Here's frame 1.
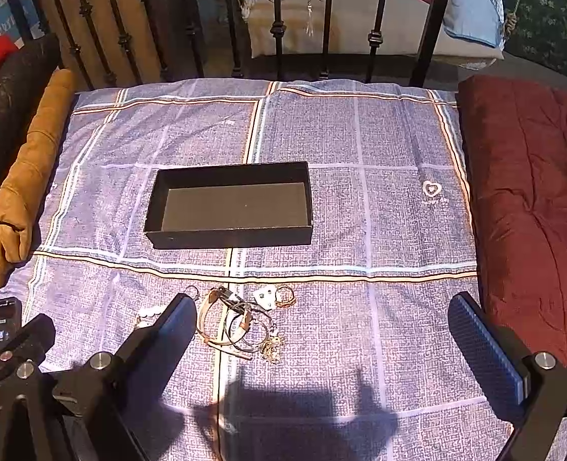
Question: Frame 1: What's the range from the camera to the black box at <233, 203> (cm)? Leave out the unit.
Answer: 40

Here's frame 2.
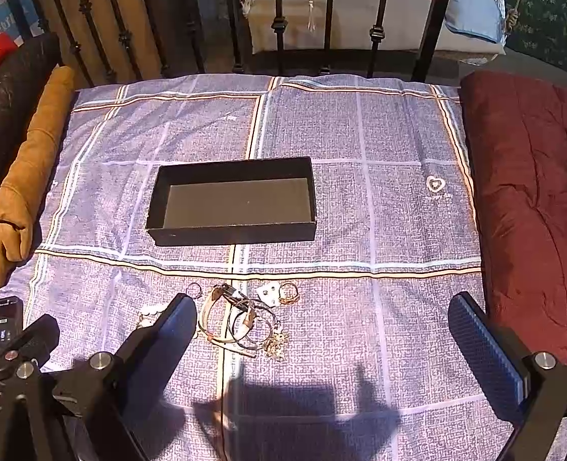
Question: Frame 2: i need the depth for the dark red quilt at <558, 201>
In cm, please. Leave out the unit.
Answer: 27

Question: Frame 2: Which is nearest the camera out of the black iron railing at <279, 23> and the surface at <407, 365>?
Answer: surface at <407, 365>

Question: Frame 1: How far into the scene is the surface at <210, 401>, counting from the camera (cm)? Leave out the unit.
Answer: 27

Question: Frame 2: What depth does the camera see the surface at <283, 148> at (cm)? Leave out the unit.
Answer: 43

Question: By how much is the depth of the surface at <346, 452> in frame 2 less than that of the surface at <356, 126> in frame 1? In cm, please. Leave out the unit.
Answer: 21

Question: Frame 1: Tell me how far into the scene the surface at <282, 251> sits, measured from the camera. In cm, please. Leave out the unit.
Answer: 36

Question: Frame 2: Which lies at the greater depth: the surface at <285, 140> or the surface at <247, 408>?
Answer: surface at <285, 140>

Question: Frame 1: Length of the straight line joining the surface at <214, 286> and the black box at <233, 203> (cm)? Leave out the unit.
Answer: 11

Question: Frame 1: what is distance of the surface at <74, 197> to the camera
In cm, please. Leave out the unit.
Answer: 42

